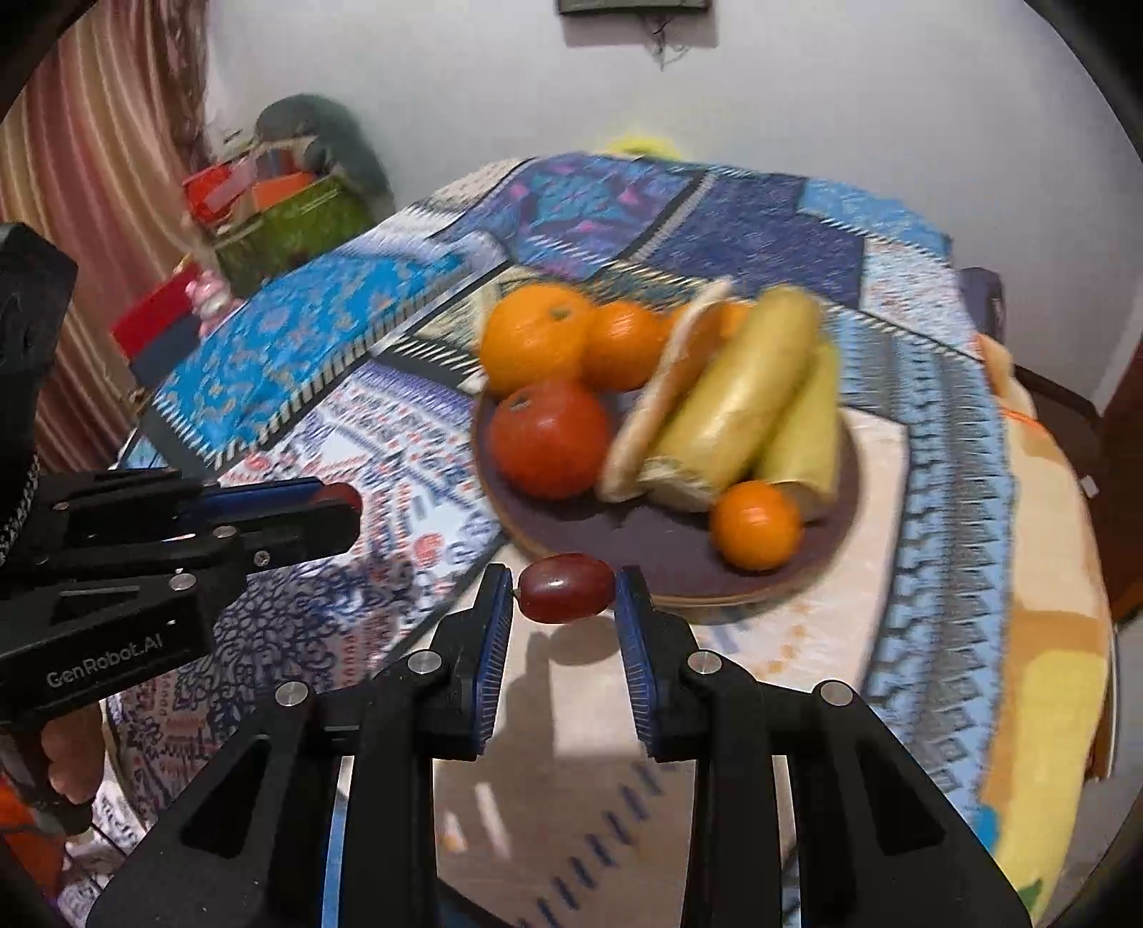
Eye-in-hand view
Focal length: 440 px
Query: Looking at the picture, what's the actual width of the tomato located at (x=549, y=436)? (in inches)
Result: The tomato located at (x=549, y=436): about 1.9 in.
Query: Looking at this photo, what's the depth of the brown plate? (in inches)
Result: 6.9 in, roughly.
